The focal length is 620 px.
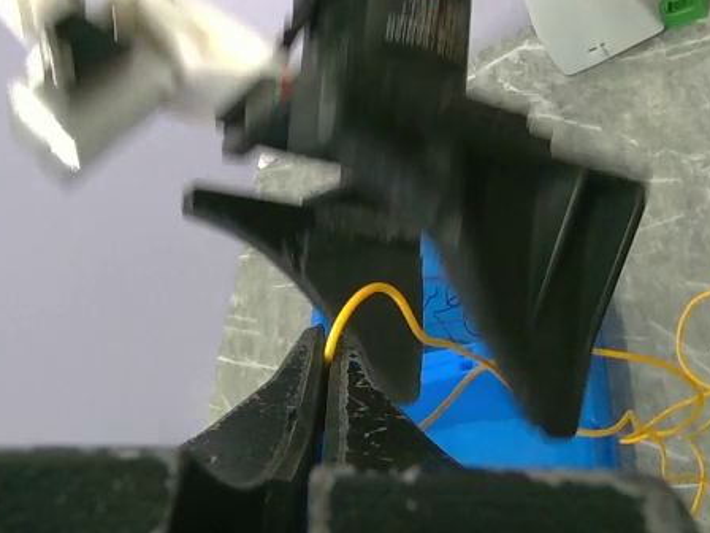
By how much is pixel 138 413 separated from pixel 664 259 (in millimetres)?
623

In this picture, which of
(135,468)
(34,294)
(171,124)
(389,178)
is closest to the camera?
(135,468)

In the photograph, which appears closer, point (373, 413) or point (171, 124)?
point (373, 413)

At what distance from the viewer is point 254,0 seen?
0.782 m

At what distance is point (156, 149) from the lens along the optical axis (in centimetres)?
89.8

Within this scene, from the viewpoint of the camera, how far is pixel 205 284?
903 millimetres

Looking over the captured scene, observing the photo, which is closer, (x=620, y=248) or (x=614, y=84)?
(x=620, y=248)

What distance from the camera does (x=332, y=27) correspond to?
18.2cm

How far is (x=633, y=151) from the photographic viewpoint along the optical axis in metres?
0.554

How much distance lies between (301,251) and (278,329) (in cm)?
58.8

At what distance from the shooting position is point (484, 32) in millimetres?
765

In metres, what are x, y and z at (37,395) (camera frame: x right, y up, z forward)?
(-0.358, -0.146, 0.696)

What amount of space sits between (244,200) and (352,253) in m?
0.047

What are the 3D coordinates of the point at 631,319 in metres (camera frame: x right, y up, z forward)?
(0.221, -0.043, 0.493)

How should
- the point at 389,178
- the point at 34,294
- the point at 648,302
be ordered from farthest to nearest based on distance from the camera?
1. the point at 34,294
2. the point at 648,302
3. the point at 389,178

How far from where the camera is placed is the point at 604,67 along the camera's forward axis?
2.021ft

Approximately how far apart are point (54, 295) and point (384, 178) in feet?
2.265

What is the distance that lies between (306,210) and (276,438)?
0.535 ft

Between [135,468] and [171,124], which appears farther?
[171,124]

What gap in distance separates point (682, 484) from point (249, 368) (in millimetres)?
541

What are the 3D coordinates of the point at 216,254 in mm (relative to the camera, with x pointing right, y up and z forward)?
(-207, 18, 932)

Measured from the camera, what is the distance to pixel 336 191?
249 millimetres

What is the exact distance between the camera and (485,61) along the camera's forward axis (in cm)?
74.7
